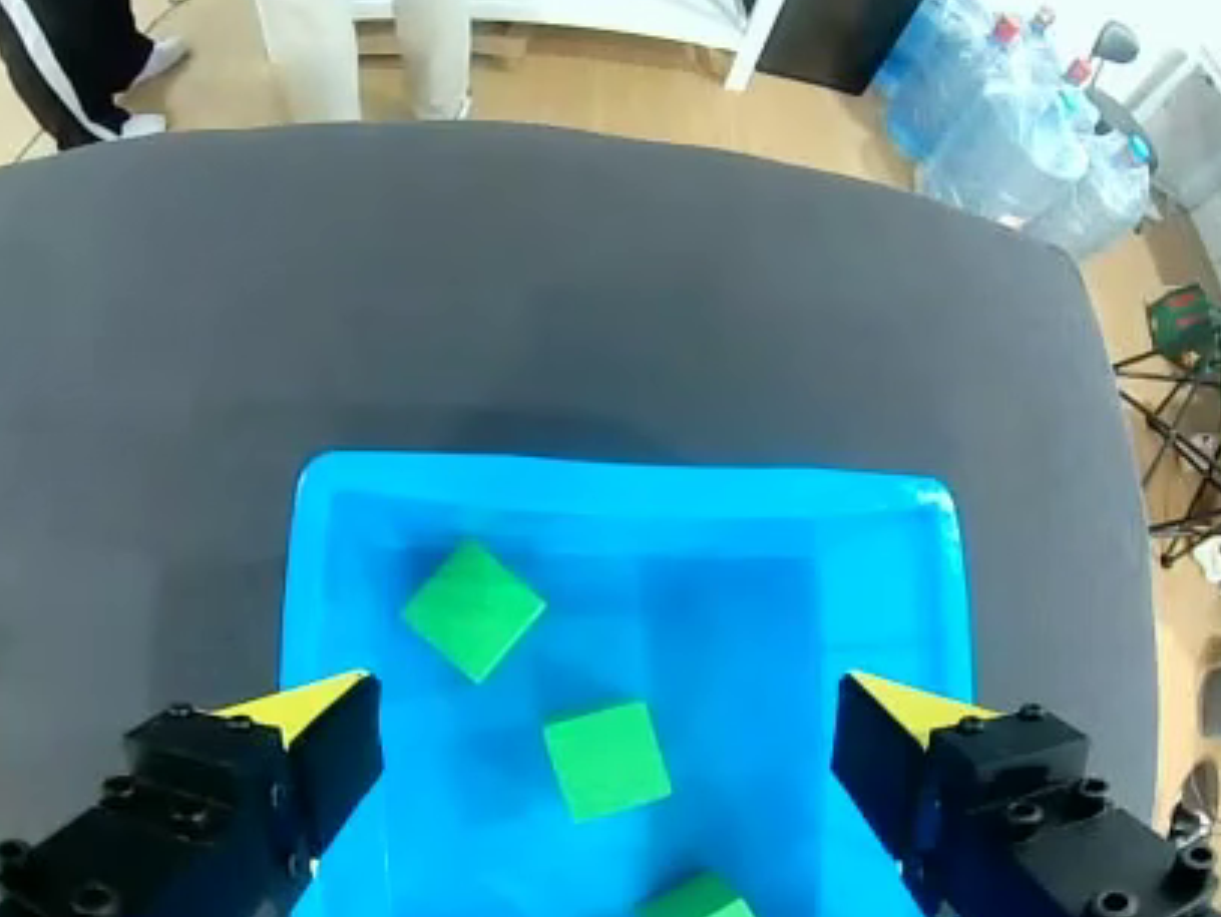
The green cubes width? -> 0.030 meters
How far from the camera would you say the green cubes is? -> 0.169 meters
